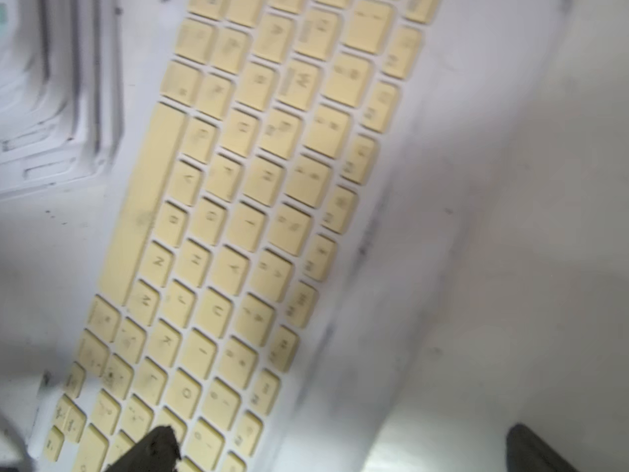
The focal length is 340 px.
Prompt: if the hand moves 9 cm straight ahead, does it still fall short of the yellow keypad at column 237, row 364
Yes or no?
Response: no

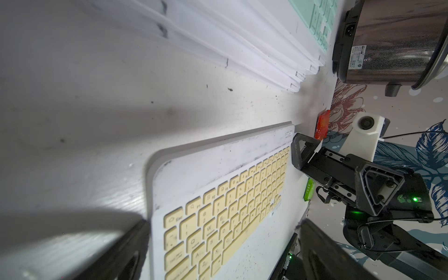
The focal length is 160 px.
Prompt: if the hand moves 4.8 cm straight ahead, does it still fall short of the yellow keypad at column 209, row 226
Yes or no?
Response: no

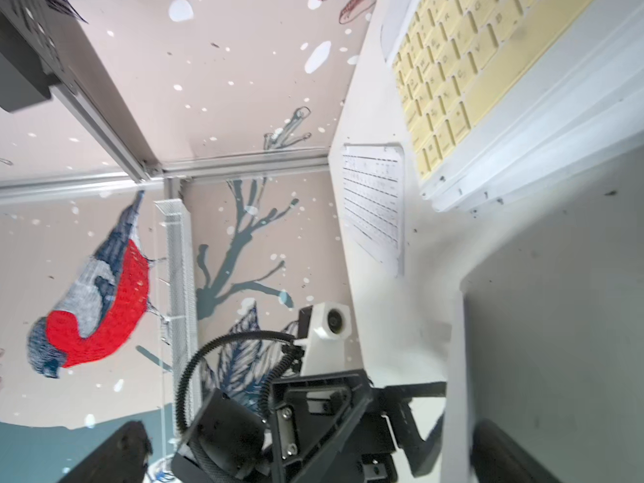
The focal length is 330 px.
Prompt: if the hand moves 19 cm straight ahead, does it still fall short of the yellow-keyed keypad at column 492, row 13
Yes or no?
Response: no

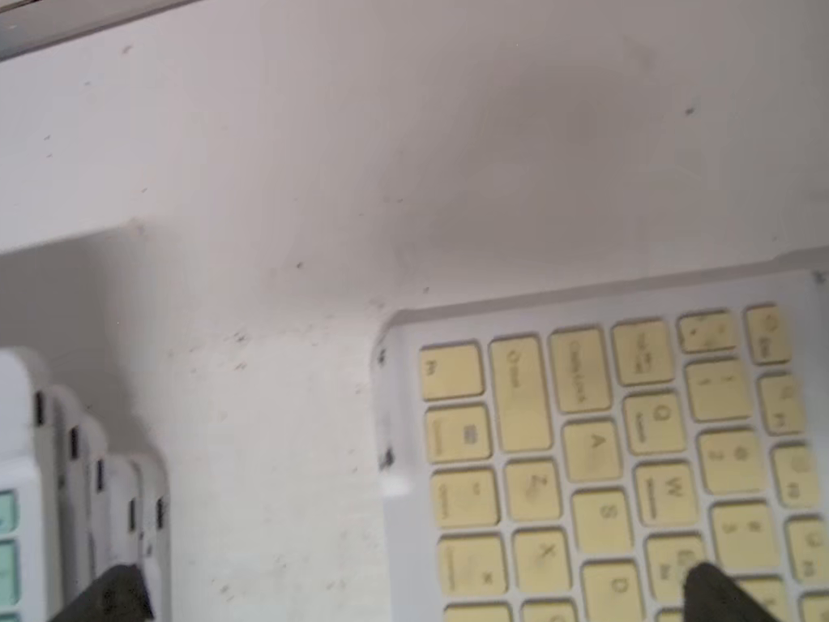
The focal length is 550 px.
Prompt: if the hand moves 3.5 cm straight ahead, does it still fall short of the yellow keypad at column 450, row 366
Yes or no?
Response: yes

